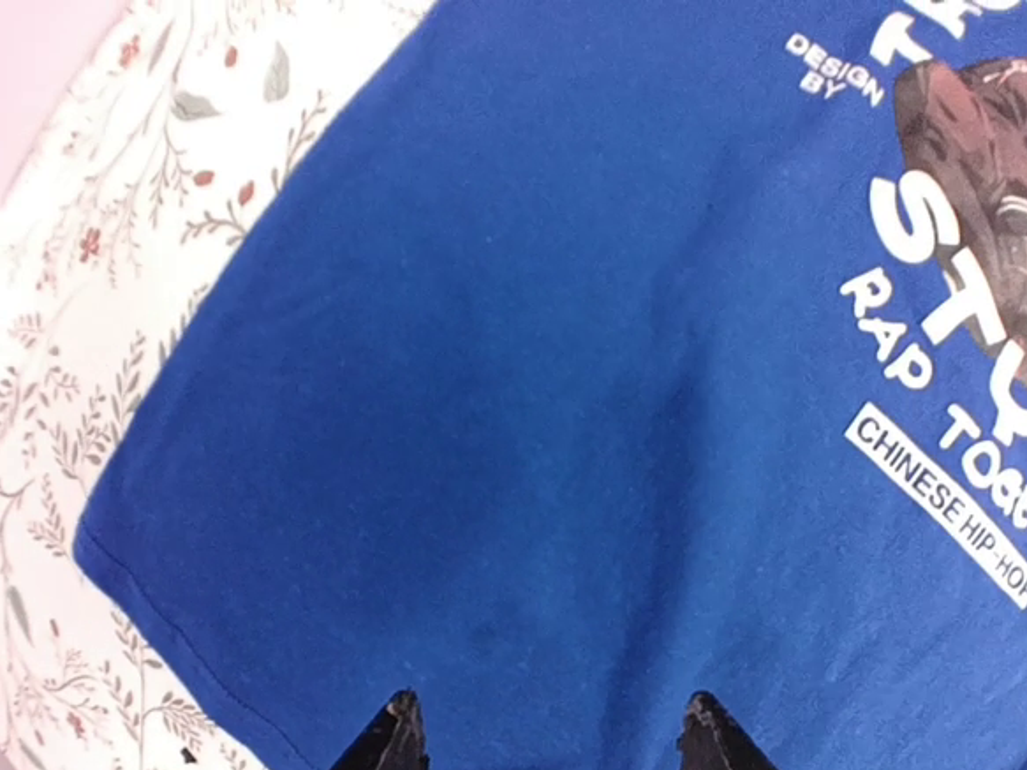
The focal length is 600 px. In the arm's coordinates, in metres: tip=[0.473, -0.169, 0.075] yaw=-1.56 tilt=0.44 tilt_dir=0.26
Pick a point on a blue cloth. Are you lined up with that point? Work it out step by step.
Blue cloth: at (492, 441)
Going straight down, the gripper lands at: (584, 594)
Offset right in the picture ≈ -0.027 m
Offset up in the picture ≈ 0.044 m
Picture right, in the arm's axes = (cos(yaw), sin(yaw)) = (cos(-1.56), sin(-1.56)) = (0.011, -1.000)
Picture up, in the arm's axes = (-sin(yaw), cos(yaw)) = (1.000, 0.011)
Move = offset right · picture right + offset up · picture up = -0.027 · (0.011, -1.000) + 0.044 · (1.000, 0.011) = (0.044, 0.027) m
New position = tip + move = (0.473, -0.169) + (0.044, 0.027) = (0.517, -0.142) m
Length of the move = √(0.044² + 0.027²) = 0.052 m
Lined up (within 0.02 m)? 0.052 ≥ 0.02, so no
